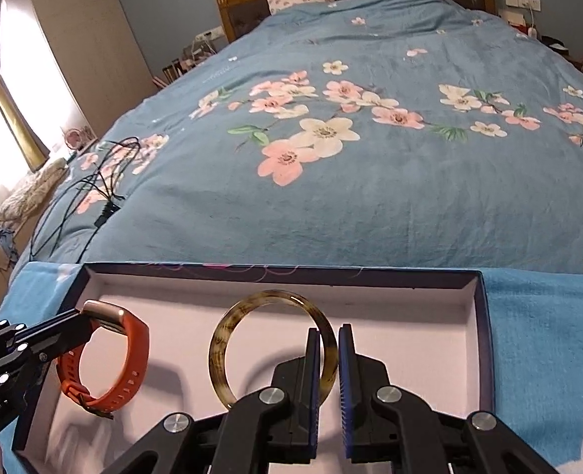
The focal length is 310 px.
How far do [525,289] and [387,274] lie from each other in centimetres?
8.0

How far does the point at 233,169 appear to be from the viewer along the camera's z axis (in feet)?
1.32

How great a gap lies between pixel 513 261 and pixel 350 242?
0.16 metres

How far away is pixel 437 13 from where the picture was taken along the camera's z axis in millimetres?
1036

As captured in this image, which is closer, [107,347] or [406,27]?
[107,347]

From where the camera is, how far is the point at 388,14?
113.6 cm

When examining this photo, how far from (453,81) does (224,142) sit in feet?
1.69

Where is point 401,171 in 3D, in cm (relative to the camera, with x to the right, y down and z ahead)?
(12.2, -7.7, 32.8)

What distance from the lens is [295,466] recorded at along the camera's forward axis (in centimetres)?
11.3

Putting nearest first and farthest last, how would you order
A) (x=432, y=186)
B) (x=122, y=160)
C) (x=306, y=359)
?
(x=306, y=359)
(x=432, y=186)
(x=122, y=160)

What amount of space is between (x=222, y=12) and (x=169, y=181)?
79.68 inches

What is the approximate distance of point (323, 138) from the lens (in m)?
0.40

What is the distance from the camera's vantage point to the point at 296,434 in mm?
62

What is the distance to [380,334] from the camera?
0.478 feet

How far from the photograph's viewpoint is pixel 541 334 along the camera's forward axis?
110mm

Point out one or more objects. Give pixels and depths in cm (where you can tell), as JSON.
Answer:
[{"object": "mottled amber bangle", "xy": [270, 345]}, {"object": "shallow dark-blue tray", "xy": [483, 345], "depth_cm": 10.4}]

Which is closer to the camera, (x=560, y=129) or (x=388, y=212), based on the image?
(x=388, y=212)

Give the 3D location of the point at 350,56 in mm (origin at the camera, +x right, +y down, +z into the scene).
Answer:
(143, -489, 712)
